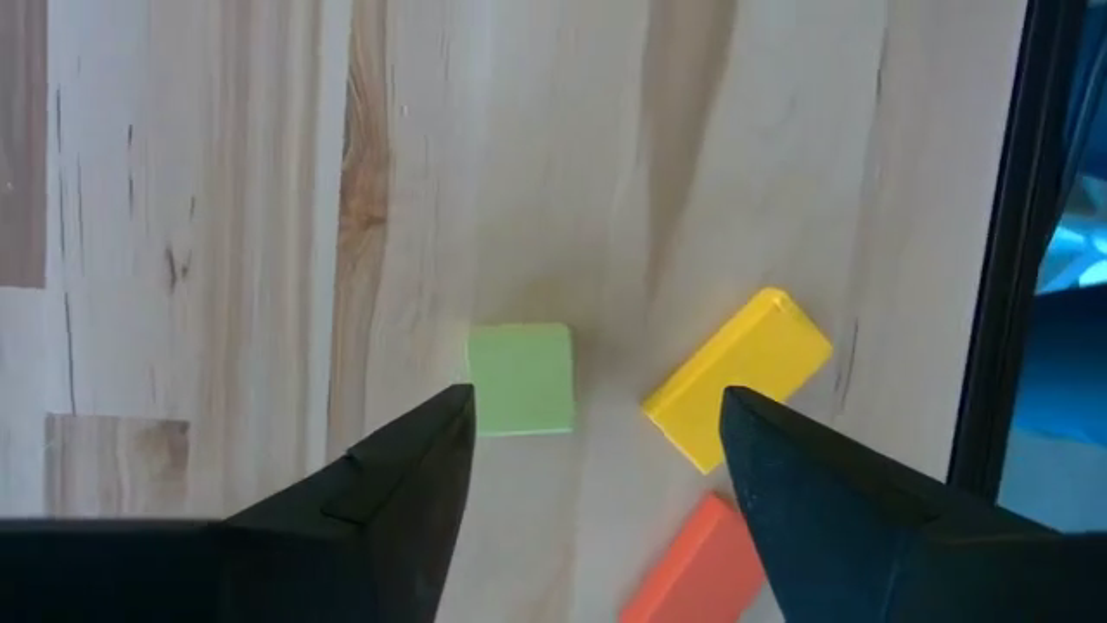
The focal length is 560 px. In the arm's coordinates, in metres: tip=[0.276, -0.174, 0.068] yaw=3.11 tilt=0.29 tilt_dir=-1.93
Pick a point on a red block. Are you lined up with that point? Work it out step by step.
Red block: pixel (701, 587)
Going straight down, the gripper lands at: (572, 365)
Offset right in the image ≈ 0.049 m
Offset up in the image ≈ -0.083 m
Image right, in the arm's axes = (cos(yaw), sin(yaw)) = (cos(3.11), sin(3.11)) = (-1.000, 0.032)
Image up, in the arm's axes = (-sin(yaw), cos(yaw)) = (-0.032, -1.000)
Move = offset right · image right + offset up · image up = 0.049 · (-1.000, 0.032) + (-0.083) · (-0.032, -1.000) = (-0.046, 0.085) m
Goal = tip + move = (0.276, -0.174) + (-0.046, 0.085) = (0.230, -0.089) m
Distance to move = √((-0.046)² + 0.085²) = 0.097 m
Lined up (within 0.02 m)? 0.097 ≥ 0.02, so no
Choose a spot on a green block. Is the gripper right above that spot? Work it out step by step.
Green block: pixel (521, 353)
Going straight down, the gripper lands at: (572, 365)
Offset right in the image ≈ -0.015 m
Offset up in the image ≈ 0.004 m
Image right, in the arm's axes = (cos(yaw), sin(yaw)) = (cos(3.11), sin(3.11)) = (-1.000, 0.032)
Image up, in the arm's axes = (-sin(yaw), cos(yaw)) = (-0.032, -1.000)
Move = offset right · image right + offset up · image up = -0.015 · (-1.000, 0.032) + 0.004 · (-0.032, -1.000) = (0.015, -0.004) m
Goal = tip + move = (0.276, -0.174) + (0.015, -0.004) = (0.291, -0.178) m
Distance to move = √(0.015² + (-0.004)²) = 0.016 m
Lined up (within 0.02 m)? 0.016 < 0.02, so yes
